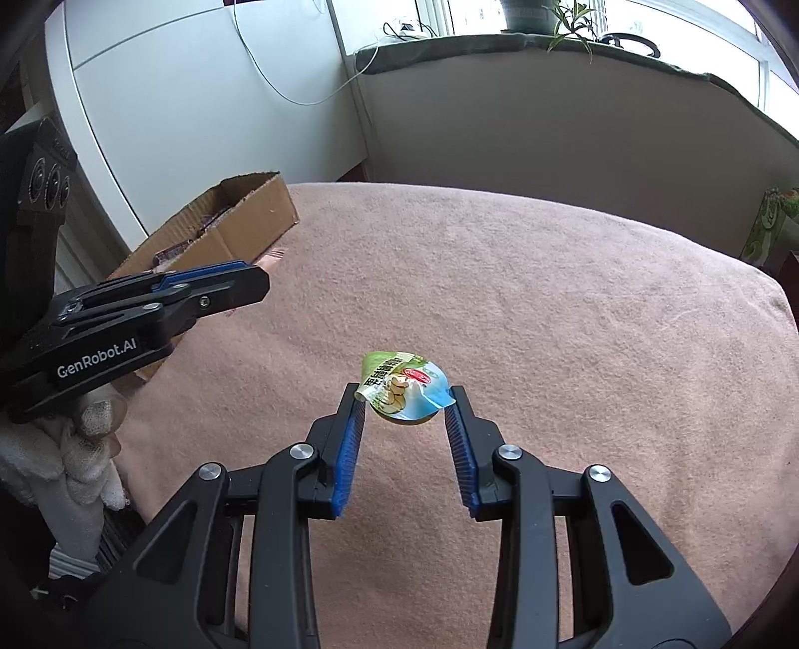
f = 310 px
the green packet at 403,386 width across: 3.4 cm.
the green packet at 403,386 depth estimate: 10.5 cm.
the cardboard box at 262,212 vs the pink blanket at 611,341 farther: The cardboard box.
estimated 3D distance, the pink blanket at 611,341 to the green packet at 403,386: 14.2 cm.
